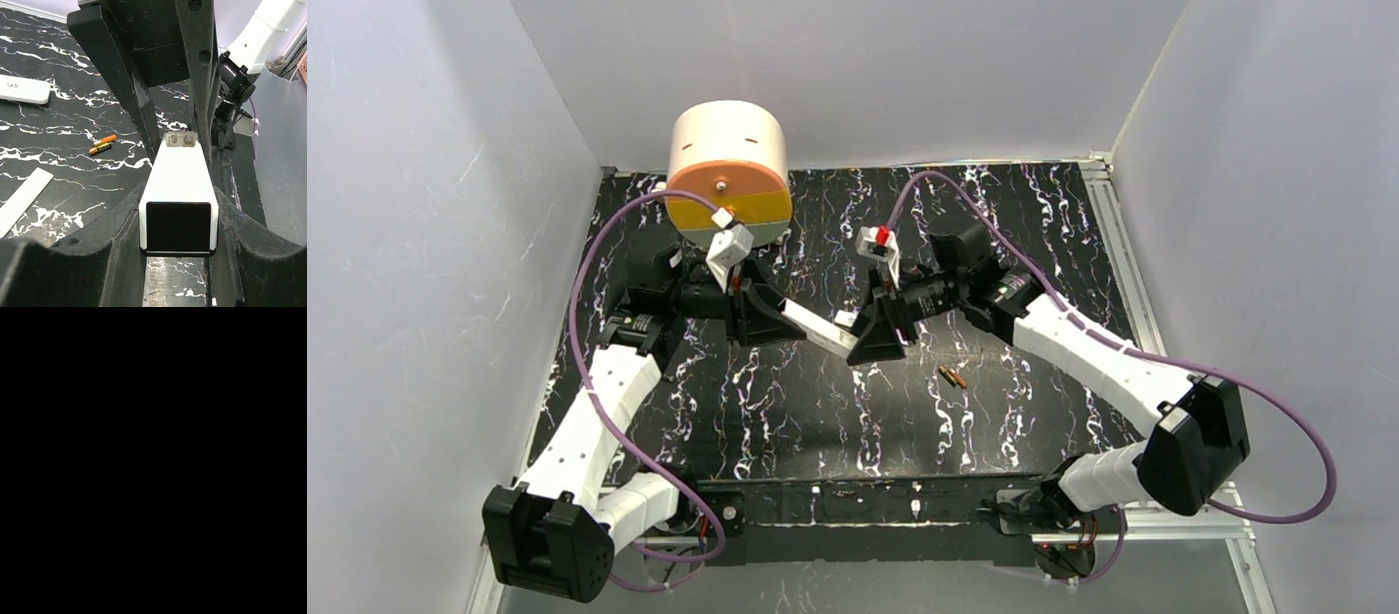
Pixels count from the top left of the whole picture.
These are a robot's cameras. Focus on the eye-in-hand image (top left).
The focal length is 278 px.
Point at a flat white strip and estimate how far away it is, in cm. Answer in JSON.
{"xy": [13, 203], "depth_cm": 38.6}
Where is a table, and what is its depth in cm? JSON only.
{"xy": [77, 176], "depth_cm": 44.4}
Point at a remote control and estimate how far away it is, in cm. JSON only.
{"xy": [6, 87], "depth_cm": 47.5}
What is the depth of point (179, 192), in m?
0.11
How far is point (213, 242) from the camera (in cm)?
10.3
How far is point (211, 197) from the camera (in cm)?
10.5
